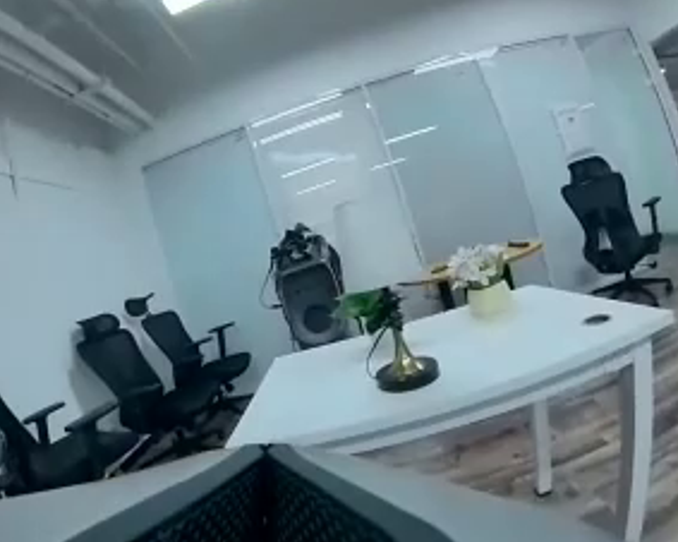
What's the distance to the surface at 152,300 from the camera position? 2750 mm
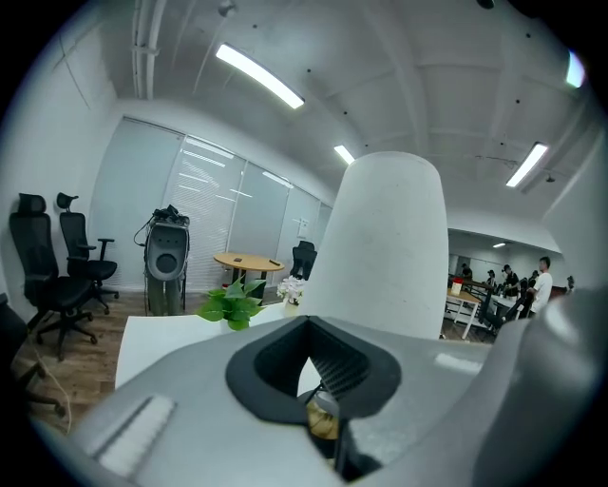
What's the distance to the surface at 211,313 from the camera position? 328 mm
